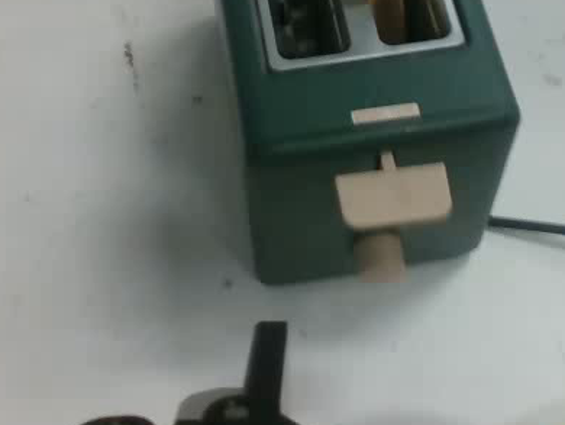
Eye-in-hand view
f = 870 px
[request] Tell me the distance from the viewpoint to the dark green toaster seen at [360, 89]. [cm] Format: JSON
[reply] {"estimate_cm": 39.4}
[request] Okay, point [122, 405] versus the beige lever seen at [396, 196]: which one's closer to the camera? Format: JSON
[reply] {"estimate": "beige lever seen at [396, 196]"}
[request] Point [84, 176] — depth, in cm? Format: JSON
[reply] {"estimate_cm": 56.3}
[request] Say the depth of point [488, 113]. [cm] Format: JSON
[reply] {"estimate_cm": 38.7}
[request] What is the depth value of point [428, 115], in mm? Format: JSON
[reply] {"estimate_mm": 387}
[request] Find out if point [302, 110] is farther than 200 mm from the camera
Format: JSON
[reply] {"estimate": true}
